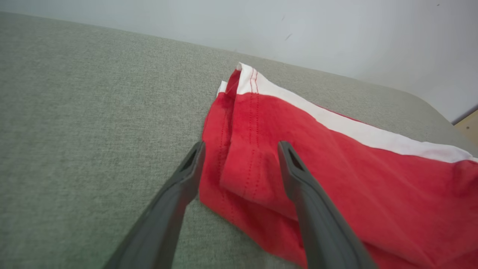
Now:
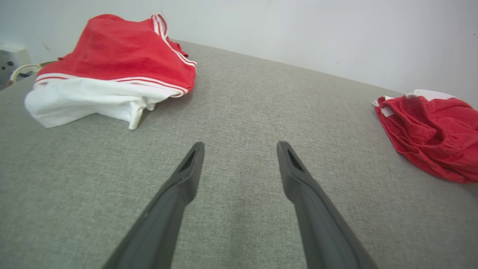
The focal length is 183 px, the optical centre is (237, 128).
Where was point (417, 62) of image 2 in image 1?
[363, 45]
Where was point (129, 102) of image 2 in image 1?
out of view
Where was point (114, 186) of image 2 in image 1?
out of view
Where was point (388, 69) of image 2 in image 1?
[334, 52]
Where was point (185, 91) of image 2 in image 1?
out of view
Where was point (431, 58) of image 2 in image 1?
[377, 40]
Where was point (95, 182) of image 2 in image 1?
out of view
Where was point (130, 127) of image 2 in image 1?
out of view
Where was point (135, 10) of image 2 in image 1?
out of view
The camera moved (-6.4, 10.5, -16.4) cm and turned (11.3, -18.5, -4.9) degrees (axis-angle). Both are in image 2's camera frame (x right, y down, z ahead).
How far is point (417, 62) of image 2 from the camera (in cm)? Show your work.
In image 1: (363, 45)
Lens distortion: too large to triangulate
Depth ≈ 56.3 cm
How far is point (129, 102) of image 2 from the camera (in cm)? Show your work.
In image 1: out of view, so can't triangulate
Depth ≈ 17.2 cm
